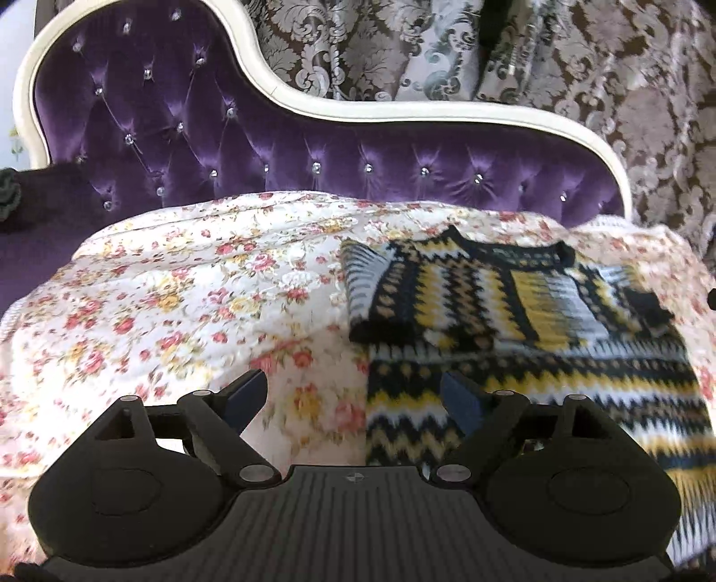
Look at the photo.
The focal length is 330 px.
The distance from the camera to the sweater at 515,305 is 29.4 centimeters.
From the viewpoint of this photo, the floral sheet at 179,291 is 31.7 centimeters away.
The distance between the lens and the spot at 492,199 is 52.9 centimeters.
distance from the floral sheet at 179,291 to the sweater at 515,305 is roughly 33.8 centimeters
Between the spot at 458,225 and the spot at 507,283, the lens is nearest to the spot at 507,283.
Measured from the camera, the farther of the spot at 236,447 and the spot at 114,140 is the spot at 114,140.
The spot at 492,199 and the spot at 114,140 sit about 67.6 centimeters from each other.
